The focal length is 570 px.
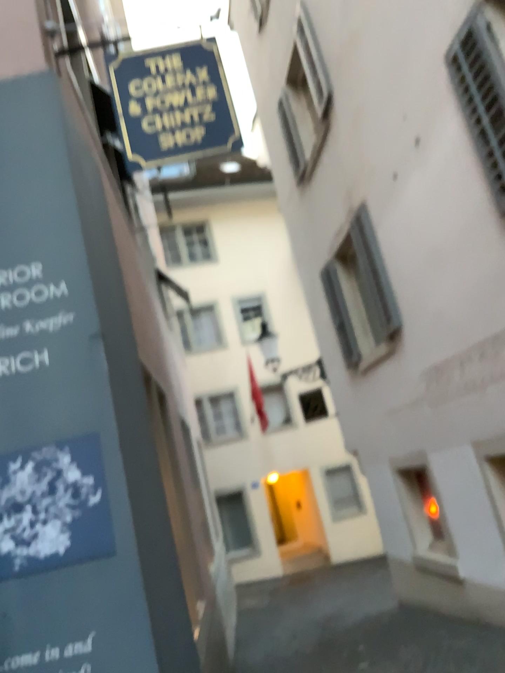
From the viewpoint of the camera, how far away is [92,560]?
2318 mm

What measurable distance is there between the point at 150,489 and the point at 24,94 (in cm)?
214

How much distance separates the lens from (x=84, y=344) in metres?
2.58

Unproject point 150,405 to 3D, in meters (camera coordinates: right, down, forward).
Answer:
(-0.82, 0.61, 4.62)

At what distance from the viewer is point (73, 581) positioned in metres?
2.30

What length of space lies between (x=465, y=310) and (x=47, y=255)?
3544 mm

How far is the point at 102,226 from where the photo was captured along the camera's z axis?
3.34 metres

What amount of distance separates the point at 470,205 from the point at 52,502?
3.74 meters

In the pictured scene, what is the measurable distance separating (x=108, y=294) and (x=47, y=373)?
1.87 feet

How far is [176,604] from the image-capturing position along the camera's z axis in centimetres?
285

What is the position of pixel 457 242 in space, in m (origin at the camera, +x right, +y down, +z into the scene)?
(1.73, -0.73, 4.78)

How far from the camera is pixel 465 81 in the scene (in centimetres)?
416

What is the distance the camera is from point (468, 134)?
4.30 m

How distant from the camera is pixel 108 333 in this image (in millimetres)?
2699

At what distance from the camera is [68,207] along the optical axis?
281 cm

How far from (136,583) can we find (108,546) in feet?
0.62

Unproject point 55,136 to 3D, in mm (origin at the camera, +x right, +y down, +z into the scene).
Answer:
(-998, -981, 2902)
